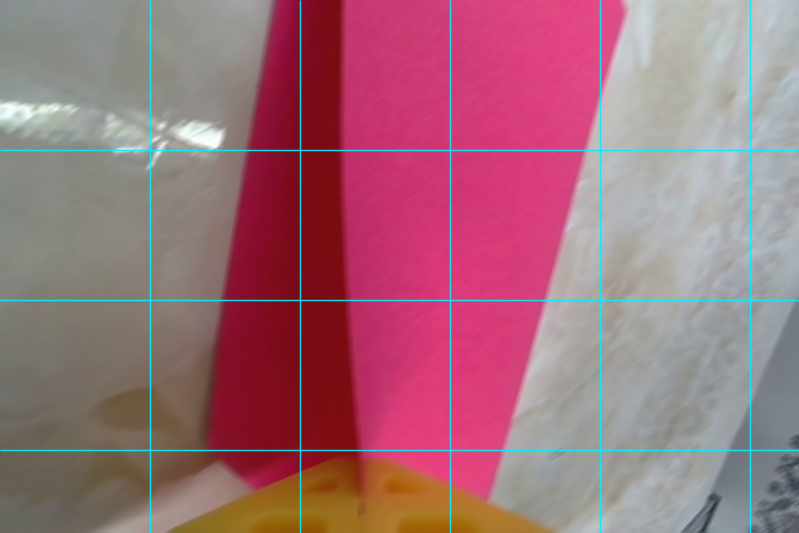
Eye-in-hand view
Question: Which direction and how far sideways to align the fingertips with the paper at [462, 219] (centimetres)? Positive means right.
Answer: 2.1

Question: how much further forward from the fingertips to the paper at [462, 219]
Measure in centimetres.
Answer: 4.0

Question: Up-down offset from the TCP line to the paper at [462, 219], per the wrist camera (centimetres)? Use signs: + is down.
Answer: -3.6

